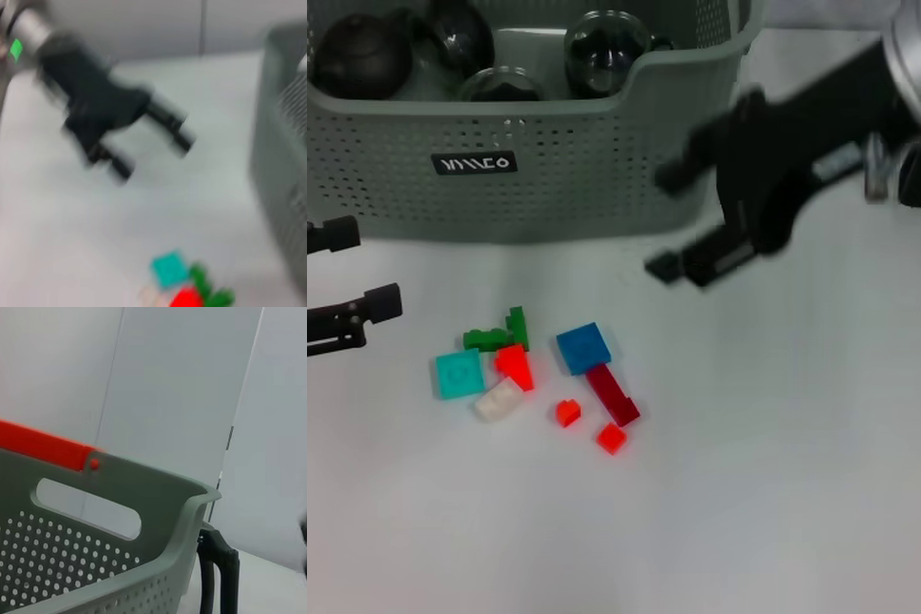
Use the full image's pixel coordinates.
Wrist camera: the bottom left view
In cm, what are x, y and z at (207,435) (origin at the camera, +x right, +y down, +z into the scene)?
(8.9, -4.1, 95.9)

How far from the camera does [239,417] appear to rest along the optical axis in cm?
102.3

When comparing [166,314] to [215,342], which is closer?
[166,314]

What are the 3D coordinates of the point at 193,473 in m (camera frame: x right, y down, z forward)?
(0.066, 0.022, 0.955)

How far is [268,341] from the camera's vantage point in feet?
3.270

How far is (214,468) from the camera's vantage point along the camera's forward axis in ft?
3.334

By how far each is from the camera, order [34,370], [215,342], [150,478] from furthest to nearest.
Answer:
[215,342] > [34,370] > [150,478]

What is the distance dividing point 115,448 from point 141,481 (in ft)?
0.965

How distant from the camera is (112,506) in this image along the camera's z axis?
30.66 inches

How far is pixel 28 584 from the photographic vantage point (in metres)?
0.506

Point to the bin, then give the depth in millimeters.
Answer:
(30, 568), 500 millimeters

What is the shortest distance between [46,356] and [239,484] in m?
0.525

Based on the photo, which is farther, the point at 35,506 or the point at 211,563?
the point at 211,563

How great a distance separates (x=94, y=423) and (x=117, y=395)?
4.9cm

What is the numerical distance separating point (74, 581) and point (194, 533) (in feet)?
0.497

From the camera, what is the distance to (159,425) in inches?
32.27

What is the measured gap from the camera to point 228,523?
1033 mm

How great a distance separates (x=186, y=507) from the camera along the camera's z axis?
14.02 inches
